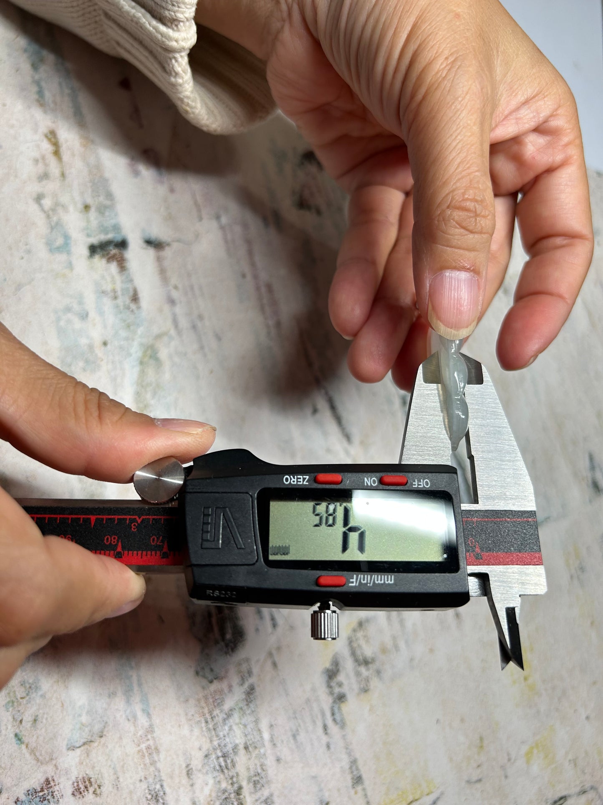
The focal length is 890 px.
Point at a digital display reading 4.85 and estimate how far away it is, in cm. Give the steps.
Pixel: (362, 528)
Edge pixels: (270, 529), (453, 526)
Apparent size = sqrt((453 - 270)**2 + (529 - 526)**2) = 183 px
Physical size ~ 4.3 cm
Distance = focal length * physical size / apparent size = 890 * 4.3 / 183 = 20.9 cm
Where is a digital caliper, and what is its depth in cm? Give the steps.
Pixel: (338, 521)
Edge pixels: (40, 529), (535, 518)
Apparent size = sqrt((535 - 40)**2 + (529 - 518)**2) = 495 px
Physical size ~ 11.7 cm
Distance = focal length * physical size / apparent size = 890 * 11.7 / 495 = 21.0 cm
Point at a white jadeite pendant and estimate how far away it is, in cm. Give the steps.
Pixel: (452, 387)
Edge pixels: (447, 338), (455, 452)
Apparent size = sqrt((455 - 447)**2 + (452 - 338)**2) = 114 px
Physical size ~ 2.9 cm
Distance = focal length * physical size / apparent size = 890 * 2.9 / 114 = 22.6 cm
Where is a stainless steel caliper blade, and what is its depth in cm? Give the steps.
Pixel: (492, 496)
Edge pixels: (437, 353), (521, 667)
Apparent size = sqrt((521 - 437)**2 + (667 - 353)**2) = 325 px
Physical size ~ 8.0 cm
Distance = focal length * physical size / apparent size = 890 * 8.0 / 325 = 21.9 cm
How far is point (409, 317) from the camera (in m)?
0.283
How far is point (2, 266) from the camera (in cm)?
26.5
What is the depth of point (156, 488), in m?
0.215
